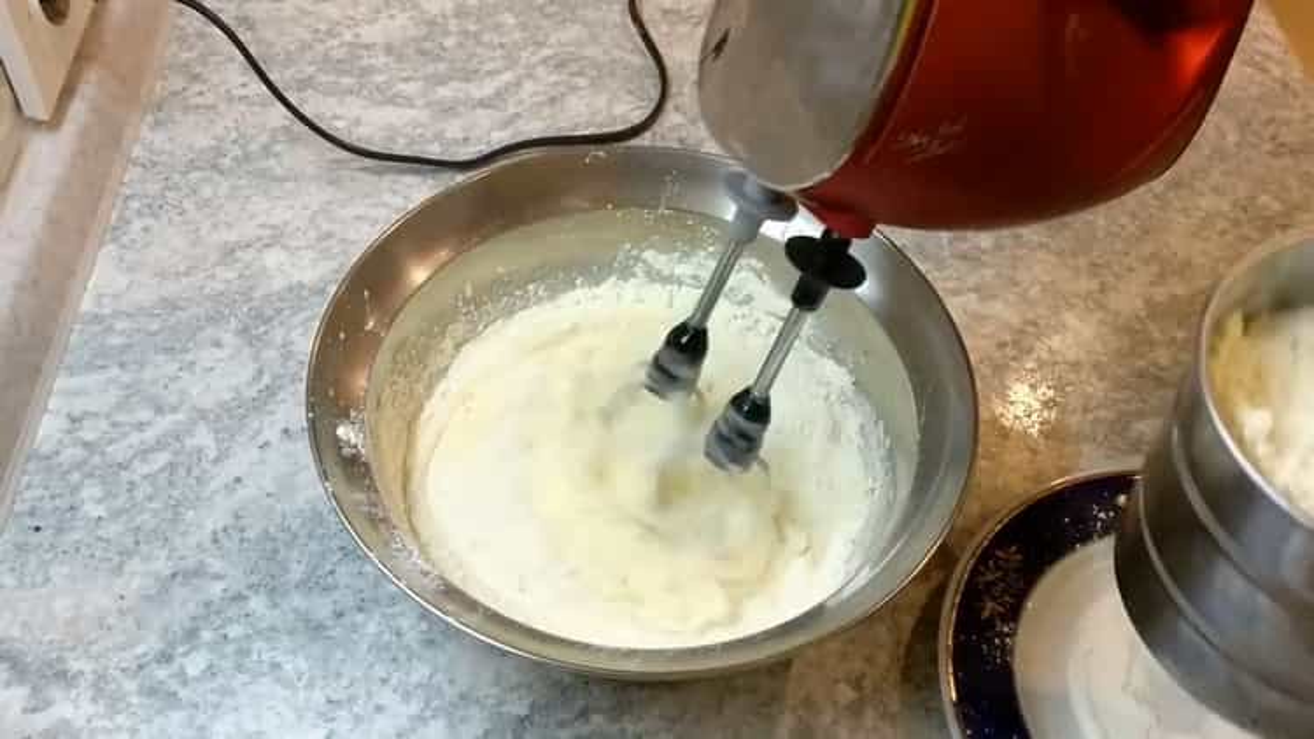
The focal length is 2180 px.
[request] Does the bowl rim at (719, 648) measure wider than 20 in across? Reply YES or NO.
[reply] NO
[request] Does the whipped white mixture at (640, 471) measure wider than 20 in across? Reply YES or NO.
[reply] NO
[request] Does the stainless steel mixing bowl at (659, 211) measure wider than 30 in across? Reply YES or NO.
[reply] NO
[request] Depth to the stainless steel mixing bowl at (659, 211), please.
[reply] 35.8 in
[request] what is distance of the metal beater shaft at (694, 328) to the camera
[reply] 33.4 in
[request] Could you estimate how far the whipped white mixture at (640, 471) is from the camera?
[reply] 34.0 in
